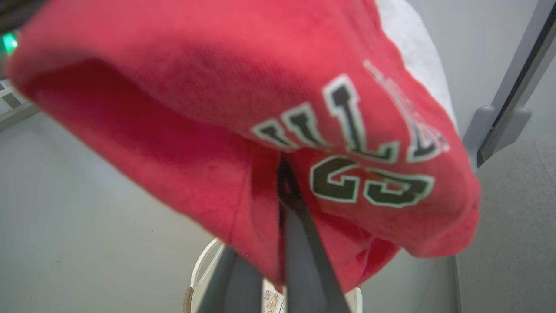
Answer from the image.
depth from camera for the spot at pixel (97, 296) The spot at pixel (97, 296) sits about 0.557 m away.
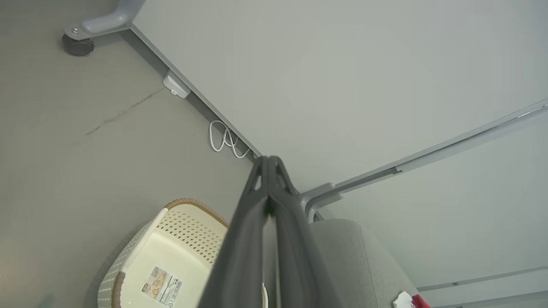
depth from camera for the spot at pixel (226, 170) The spot at pixel (226, 170) sits about 0.785 m away.
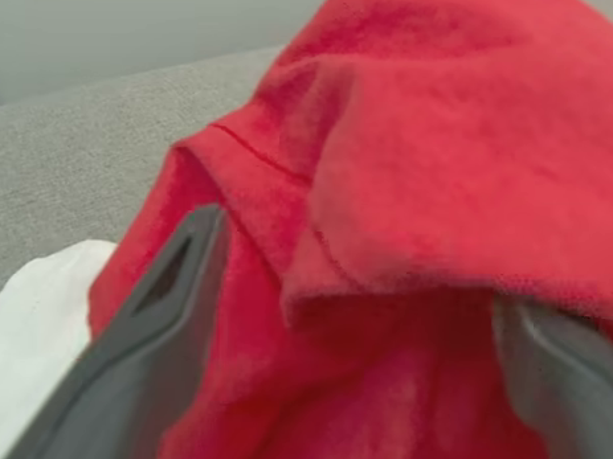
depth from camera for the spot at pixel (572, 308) The spot at pixel (572, 308) sits about 0.083 m away.
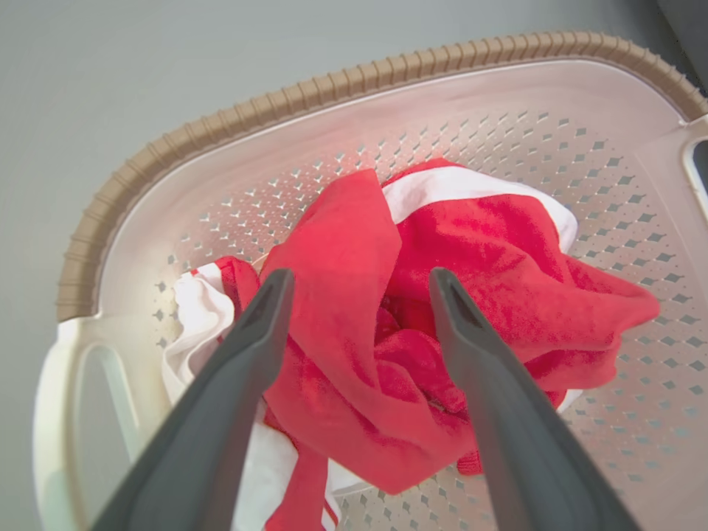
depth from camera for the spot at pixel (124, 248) The spot at pixel (124, 248) sits about 0.148 m away.
